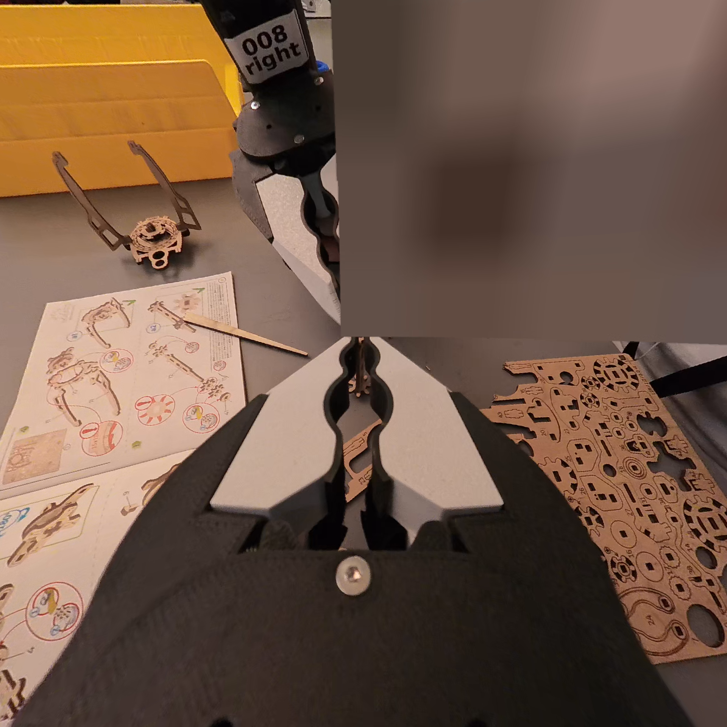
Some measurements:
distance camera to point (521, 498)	6.6 centimetres
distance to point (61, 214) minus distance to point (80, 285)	5.1 centimetres
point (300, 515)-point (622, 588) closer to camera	point (300, 515)
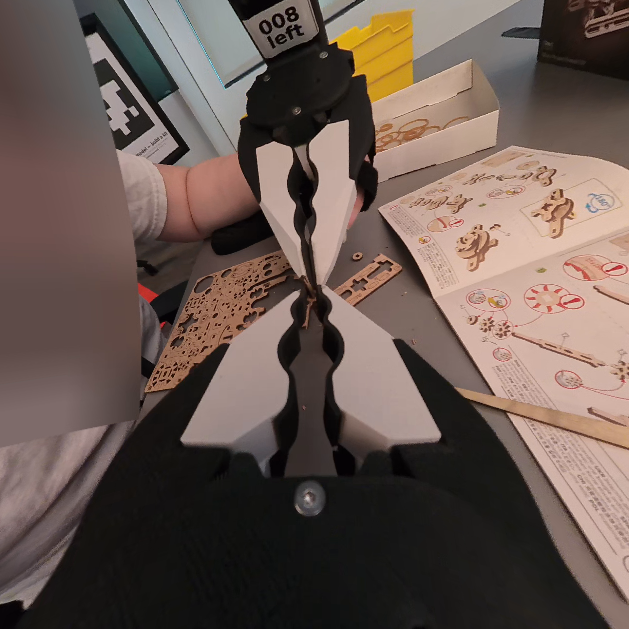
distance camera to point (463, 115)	33.7 centimetres
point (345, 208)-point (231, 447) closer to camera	point (231, 447)
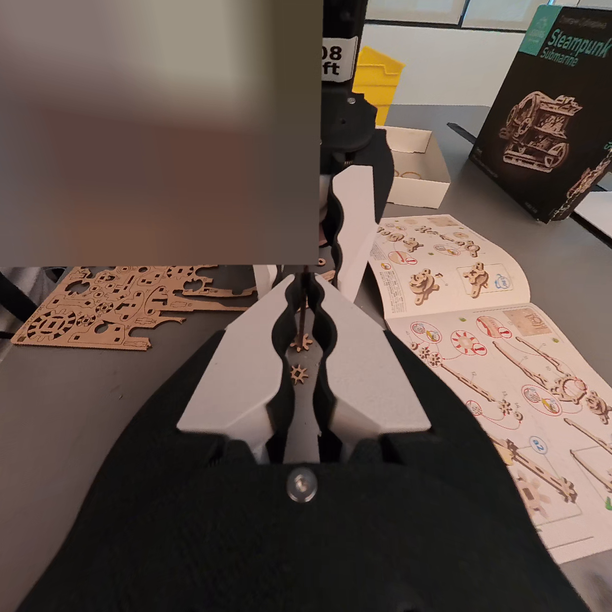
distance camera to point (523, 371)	19.1 centimetres
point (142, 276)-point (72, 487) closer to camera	point (72, 487)
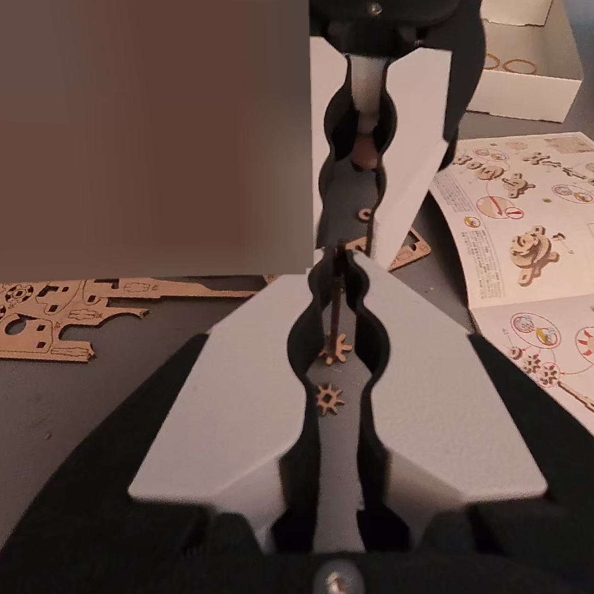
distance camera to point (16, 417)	20.2 centimetres
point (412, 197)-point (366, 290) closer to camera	point (366, 290)
